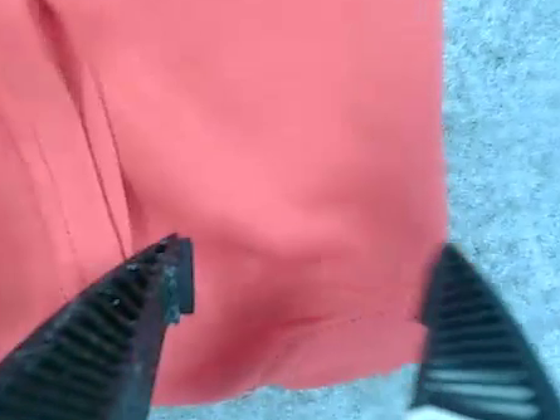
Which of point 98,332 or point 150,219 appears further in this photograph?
point 150,219

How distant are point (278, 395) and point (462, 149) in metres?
0.108

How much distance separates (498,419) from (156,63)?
0.108 m

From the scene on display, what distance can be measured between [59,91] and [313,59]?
0.067 metres

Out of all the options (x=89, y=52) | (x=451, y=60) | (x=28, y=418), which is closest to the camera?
(x=28, y=418)

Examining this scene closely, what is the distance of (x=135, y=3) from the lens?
5.35 inches

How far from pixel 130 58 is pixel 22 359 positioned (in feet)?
0.267

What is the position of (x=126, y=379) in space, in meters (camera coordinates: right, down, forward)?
(-0.024, 0.027, 0.090)

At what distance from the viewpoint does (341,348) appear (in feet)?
0.590

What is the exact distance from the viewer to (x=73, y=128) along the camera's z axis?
5.82 inches

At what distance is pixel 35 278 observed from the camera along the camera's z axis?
163 millimetres

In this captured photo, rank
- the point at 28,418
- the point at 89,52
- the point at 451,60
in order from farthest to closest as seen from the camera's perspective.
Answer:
the point at 451,60 → the point at 89,52 → the point at 28,418

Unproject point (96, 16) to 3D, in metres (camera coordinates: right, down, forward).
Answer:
(-0.045, -0.048, 0.136)

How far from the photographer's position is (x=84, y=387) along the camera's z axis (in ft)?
0.284

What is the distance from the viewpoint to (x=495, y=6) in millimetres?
165

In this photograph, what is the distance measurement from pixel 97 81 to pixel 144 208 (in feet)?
0.124

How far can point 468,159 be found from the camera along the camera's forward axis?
0.187m

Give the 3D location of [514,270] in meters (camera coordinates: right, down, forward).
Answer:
(0.082, 0.021, 0.212)

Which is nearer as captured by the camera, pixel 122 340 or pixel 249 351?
pixel 122 340

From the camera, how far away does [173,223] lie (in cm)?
16.2

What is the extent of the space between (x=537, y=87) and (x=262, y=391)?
0.450 feet

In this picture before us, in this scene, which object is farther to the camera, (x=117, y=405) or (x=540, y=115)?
(x=540, y=115)

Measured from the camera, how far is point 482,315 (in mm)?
107
